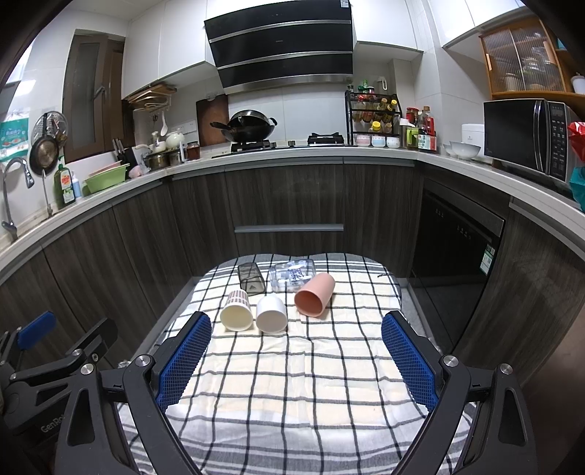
Operator: If an outpainting tool extended the scene outward past the pink-brown cup located at (313, 296), away from the dishwasher, which border would grow, left or right?
Robot: left
Operator: If the robot turns its camera a little to the right, does the dishwasher move toward the middle of the view?
Robot: yes
